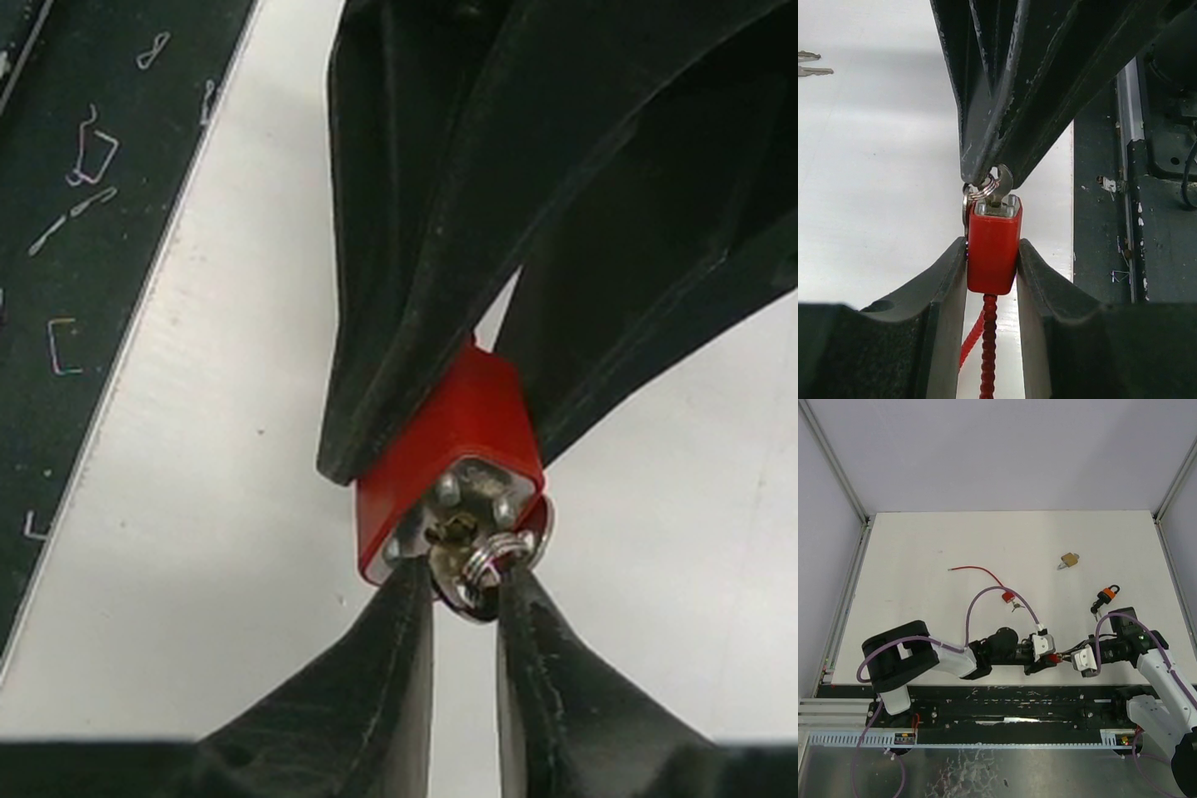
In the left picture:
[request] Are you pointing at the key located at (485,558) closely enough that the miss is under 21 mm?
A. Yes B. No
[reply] A.
